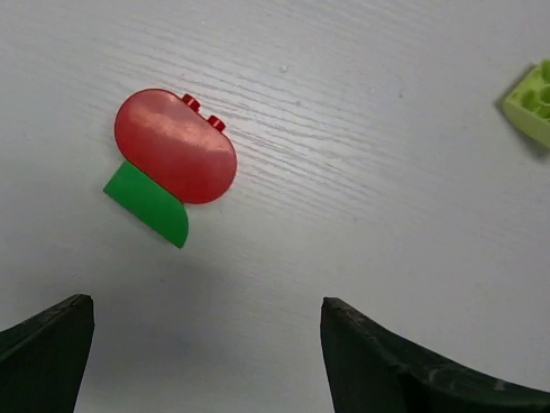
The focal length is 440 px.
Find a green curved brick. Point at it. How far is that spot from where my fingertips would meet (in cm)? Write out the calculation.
Where the fingertips would meet: at (204, 306), depth: about 14.9 cm
Green curved brick: at (135, 191), depth: about 21.4 cm
Forward = object depth - fingertip depth = 21.4 - 14.9 = 6.5 cm
Right of the fingertips: about -3.6 cm
Down from the fingertips: about -4.8 cm
Distance = sqrt(forward^2 + right^2 + down^2) = sqrt(6.5^2 + (-3.6)^2 + (-4.8)^2) = 8.8 cm
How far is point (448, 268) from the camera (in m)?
0.268
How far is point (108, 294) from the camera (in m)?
0.253
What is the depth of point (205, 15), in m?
0.231
